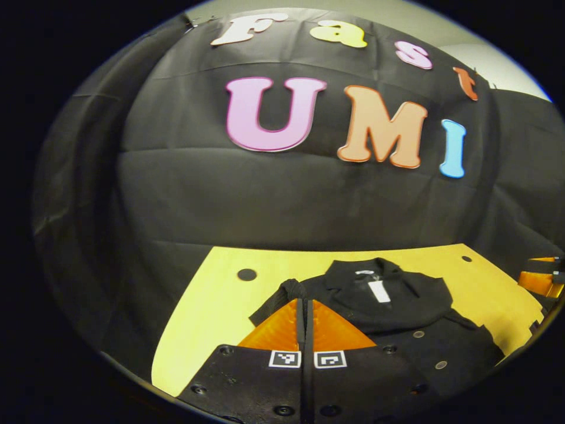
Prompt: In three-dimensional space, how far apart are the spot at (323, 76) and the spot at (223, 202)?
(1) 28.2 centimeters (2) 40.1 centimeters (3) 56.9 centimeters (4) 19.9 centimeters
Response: 3

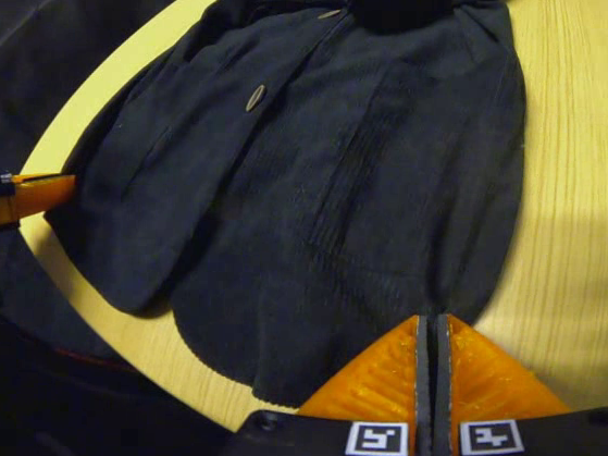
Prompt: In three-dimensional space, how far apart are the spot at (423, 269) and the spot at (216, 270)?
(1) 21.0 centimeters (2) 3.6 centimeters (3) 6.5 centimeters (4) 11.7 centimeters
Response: 4

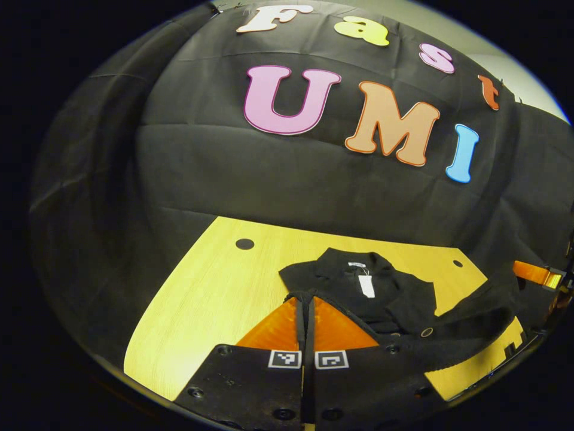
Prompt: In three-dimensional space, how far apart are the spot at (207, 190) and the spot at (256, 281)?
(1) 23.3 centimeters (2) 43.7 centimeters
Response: 2

